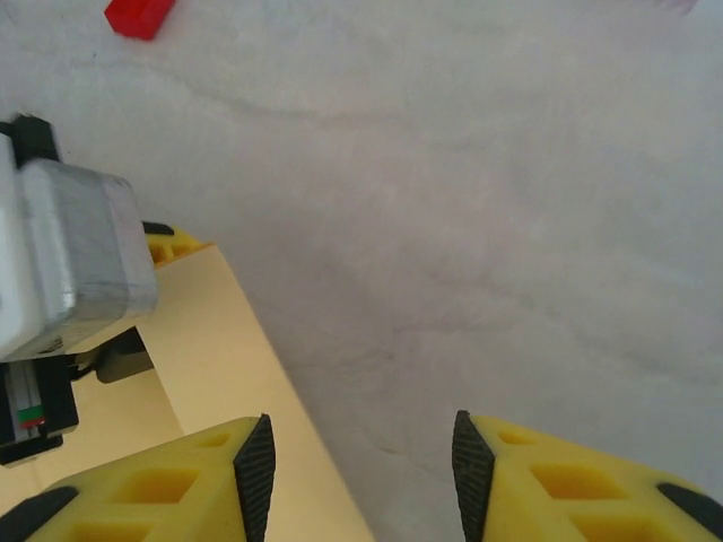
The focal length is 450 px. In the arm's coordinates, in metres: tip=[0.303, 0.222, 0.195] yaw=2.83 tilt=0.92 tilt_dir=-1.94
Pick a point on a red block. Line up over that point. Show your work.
Red block: pixel (139, 19)
Spot straight below the gripper: (338, 472)
Error right in the picture: about -0.165 m
Error up in the picture: about 0.329 m
Picture right, in the arm's axes = (cos(yaw), sin(yaw)) = (cos(2.83), sin(2.83)) = (-0.952, 0.307)
Picture up, in the arm's axes = (-sin(yaw), cos(yaw)) = (-0.307, -0.952)
Move = error right * picture right + error up * picture up = -0.165 * (-0.952, 0.307) + 0.329 * (-0.307, -0.952) = (0.056, -0.364) m
Target = tip + move = (0.303, 0.222) + (0.056, -0.364) = (0.359, -0.142) m
Distance to move = sqrt(0.056^2 + (-0.364)^2) = 0.368 m
Lined up before the move (within 0.02 m)? 0.368 >= 0.02, so no
